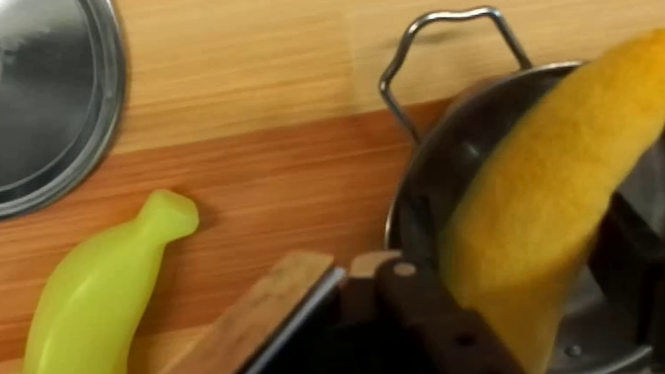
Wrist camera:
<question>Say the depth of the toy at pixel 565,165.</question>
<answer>Estimated at 139 mm.</answer>
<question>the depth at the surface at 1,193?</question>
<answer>208 mm or so.</answer>
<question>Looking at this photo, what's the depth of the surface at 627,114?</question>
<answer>Approximately 137 mm.</answer>
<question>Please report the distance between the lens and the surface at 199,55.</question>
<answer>The depth is 196 mm.</answer>
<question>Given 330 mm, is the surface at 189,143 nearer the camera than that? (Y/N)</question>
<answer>Y.</answer>
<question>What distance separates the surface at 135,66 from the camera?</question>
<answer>About 198 mm.</answer>
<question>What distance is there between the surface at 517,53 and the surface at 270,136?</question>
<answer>Roughly 80 mm in a straight line.</answer>
